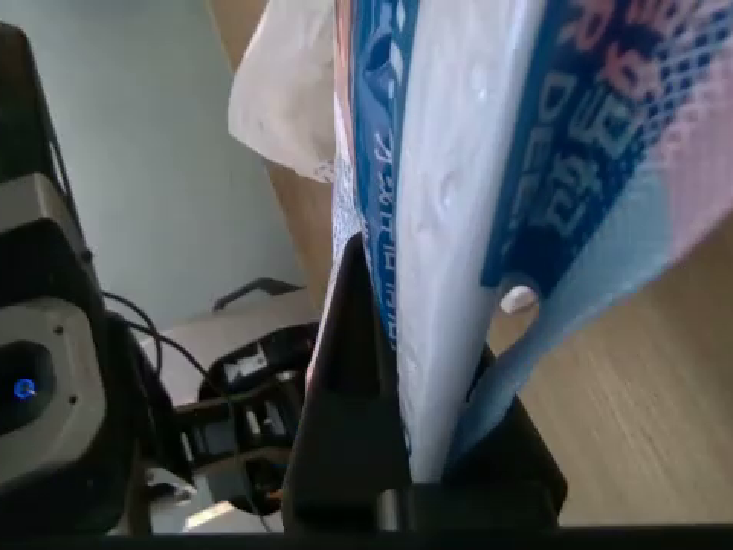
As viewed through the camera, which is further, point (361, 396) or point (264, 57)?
point (264, 57)

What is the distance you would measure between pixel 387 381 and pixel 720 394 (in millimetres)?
374

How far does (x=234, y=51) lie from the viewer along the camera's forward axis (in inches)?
22.18

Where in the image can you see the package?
(468, 199)

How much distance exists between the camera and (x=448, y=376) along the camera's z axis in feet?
0.21

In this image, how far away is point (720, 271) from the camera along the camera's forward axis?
38.5 centimetres

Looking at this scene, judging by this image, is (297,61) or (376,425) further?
(297,61)

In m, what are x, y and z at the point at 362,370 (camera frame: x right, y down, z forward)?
(-0.001, 0.016, 0.086)

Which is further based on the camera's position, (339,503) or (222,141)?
(222,141)

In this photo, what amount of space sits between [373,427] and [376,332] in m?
0.02

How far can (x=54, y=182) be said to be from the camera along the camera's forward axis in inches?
19.01

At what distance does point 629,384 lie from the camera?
37.3cm

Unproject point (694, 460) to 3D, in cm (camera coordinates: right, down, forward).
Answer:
(22.4, 12.7, 35.0)

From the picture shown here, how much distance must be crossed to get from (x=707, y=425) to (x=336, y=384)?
0.37m

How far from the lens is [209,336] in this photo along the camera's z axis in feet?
3.67

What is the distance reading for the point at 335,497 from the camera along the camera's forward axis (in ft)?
0.24

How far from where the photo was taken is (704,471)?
34.7cm

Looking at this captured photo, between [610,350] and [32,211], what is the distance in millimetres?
504
